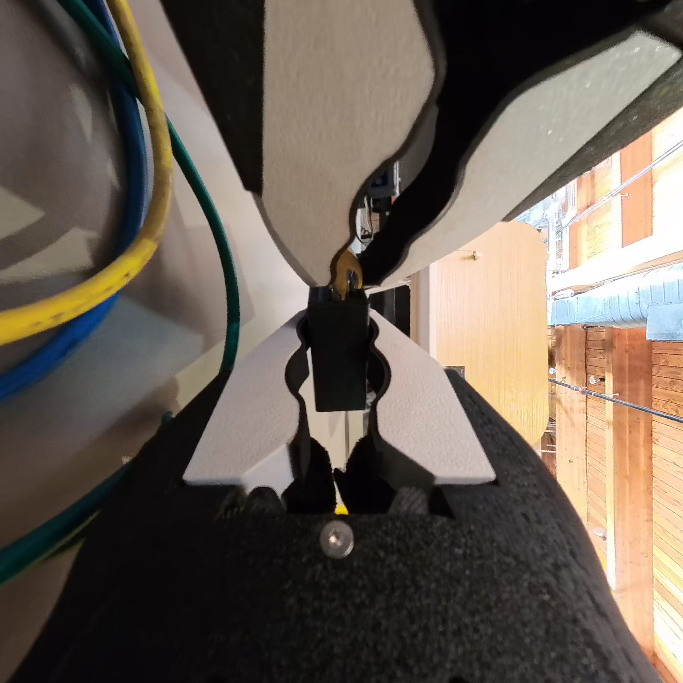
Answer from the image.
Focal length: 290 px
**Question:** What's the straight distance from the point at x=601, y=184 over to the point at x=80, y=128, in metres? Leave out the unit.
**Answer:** 5.992

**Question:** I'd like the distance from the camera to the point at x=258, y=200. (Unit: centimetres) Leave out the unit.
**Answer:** 6.6

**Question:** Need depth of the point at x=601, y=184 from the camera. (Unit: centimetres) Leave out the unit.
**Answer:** 413.9

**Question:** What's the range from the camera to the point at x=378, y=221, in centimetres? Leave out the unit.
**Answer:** 53.1

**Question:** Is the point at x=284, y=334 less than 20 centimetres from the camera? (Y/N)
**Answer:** Y.

